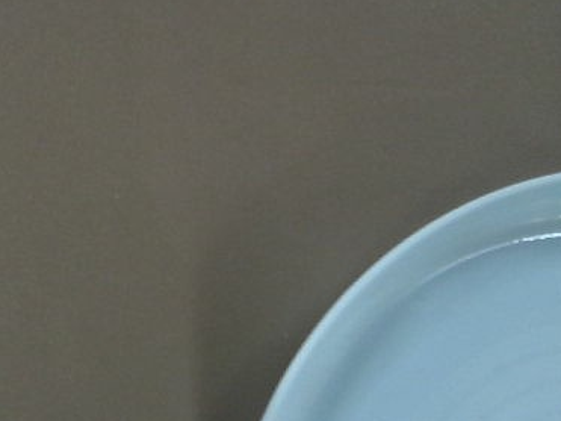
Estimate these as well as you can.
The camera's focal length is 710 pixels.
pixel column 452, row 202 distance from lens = 0.185 metres
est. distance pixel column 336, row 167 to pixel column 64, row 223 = 0.068 metres
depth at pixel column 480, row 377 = 0.166 metres
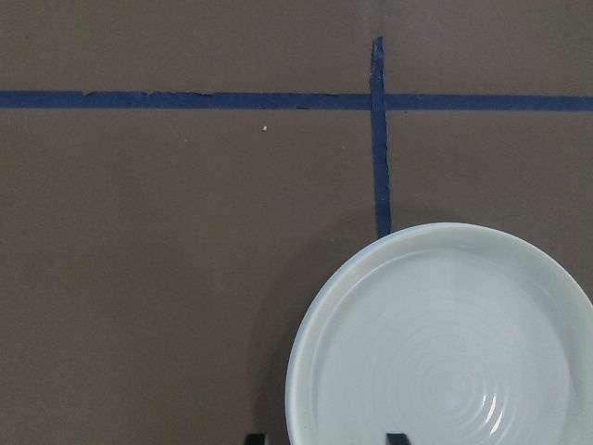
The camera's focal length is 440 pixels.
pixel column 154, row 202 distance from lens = 0.244 metres
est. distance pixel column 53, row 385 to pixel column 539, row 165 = 0.314 metres
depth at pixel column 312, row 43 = 0.260 metres
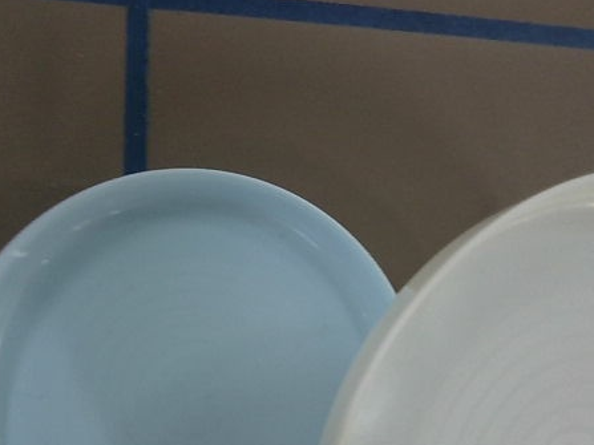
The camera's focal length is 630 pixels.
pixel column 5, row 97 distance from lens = 0.250 metres
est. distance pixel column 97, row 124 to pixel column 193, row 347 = 0.100 metres
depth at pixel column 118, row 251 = 0.234 metres
